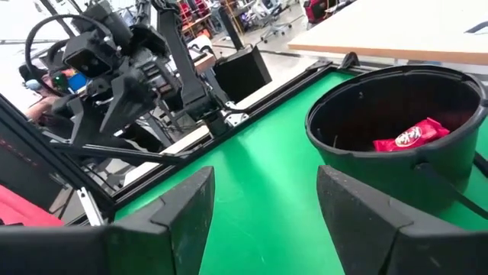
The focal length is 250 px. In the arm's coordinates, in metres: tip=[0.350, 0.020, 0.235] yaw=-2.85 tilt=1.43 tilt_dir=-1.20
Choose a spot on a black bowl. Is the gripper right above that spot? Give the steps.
Black bowl: pixel (404, 131)
Where the gripper would land: below the picture
Gap right in the picture ≈ 0.151 m
Gap up in the picture ≈ 0.232 m
Picture right, in the arm's axes = (cos(yaw), sin(yaw)) = (cos(-2.85), sin(-2.85)) = (-0.958, -0.287)
Picture up, in the arm's axes = (-sin(yaw), cos(yaw)) = (0.287, -0.958)
Move = gap right × picture right + gap up × picture up = 0.151 × (-0.958, -0.287) + 0.232 × (0.287, -0.958) = (-0.078, -0.266) m
Target = tip + move = (0.350, 0.020) + (-0.078, -0.266) = (0.272, -0.246) m
Length of the move = √((-0.078)² + (-0.266)²) = 0.277 m
Lined up (within 0.02 m)? 0.277 ≥ 0.02, so no
